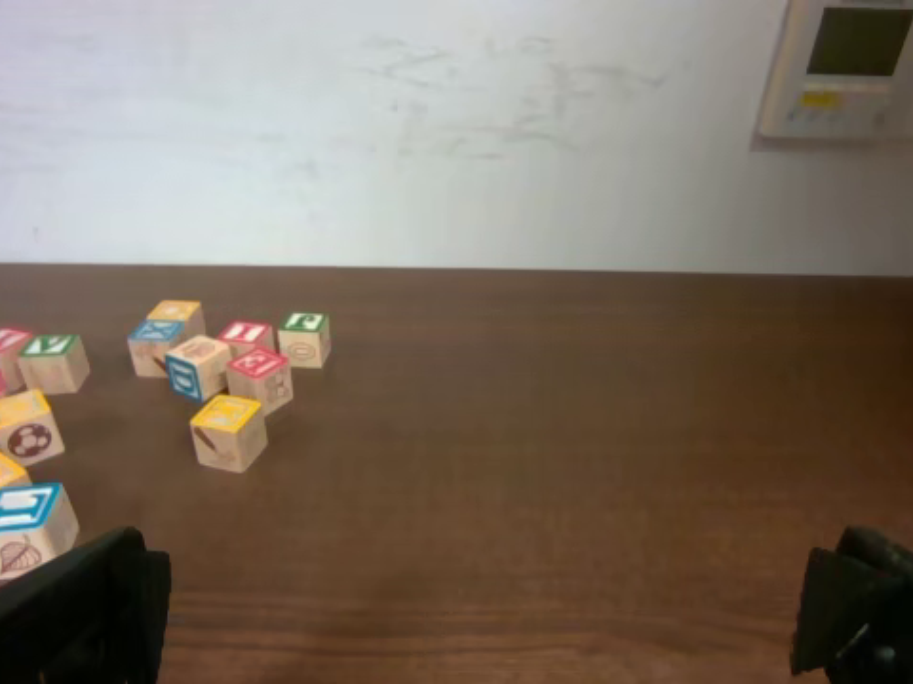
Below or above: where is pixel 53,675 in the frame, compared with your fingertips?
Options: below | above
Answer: below
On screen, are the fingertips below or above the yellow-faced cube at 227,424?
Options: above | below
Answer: below
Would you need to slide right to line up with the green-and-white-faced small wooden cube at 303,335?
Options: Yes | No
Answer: No
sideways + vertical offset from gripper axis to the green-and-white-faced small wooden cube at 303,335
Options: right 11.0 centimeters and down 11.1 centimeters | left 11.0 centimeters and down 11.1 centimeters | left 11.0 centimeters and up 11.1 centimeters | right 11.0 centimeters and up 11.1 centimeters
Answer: left 11.0 centimeters and down 11.1 centimeters
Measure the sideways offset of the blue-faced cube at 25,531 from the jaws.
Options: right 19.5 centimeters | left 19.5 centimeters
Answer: left 19.5 centimeters
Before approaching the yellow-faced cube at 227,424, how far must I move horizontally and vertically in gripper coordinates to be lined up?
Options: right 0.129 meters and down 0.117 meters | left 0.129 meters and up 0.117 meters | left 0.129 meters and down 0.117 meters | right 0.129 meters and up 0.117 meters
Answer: left 0.129 meters and down 0.117 meters
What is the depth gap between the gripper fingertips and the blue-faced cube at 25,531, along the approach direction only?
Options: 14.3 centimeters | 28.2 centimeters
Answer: 14.3 centimeters
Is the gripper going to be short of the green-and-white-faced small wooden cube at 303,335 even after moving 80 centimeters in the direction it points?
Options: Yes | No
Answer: No
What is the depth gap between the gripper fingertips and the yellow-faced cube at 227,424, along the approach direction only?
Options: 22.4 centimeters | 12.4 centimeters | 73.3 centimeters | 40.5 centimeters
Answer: 22.4 centimeters
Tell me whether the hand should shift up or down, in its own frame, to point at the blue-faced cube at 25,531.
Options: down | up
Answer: down
